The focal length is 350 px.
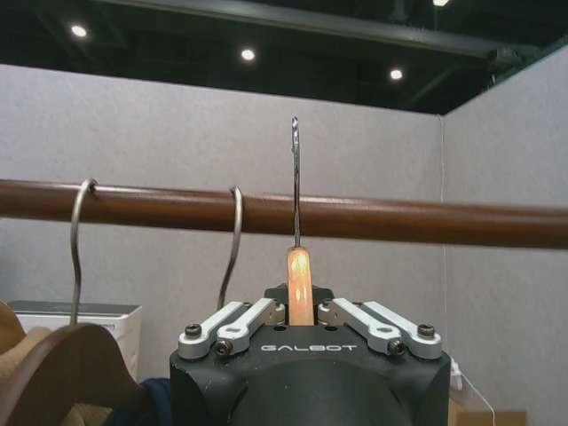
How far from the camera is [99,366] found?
0.219 meters

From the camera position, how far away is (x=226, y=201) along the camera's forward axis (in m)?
0.193

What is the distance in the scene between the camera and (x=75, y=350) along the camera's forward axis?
0.199m

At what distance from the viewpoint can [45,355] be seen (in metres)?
0.177

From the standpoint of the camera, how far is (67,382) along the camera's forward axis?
7.45 inches

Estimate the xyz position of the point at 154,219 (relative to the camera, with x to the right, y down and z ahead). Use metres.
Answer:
(-0.071, 0.002, 0.197)

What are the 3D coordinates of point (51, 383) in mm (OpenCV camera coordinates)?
(-118, 87, 178)

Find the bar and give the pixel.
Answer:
(373, 218)

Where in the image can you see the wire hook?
(296, 182)

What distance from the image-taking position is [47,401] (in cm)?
17.4

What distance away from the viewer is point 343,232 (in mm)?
189

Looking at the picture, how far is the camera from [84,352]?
8.11 inches
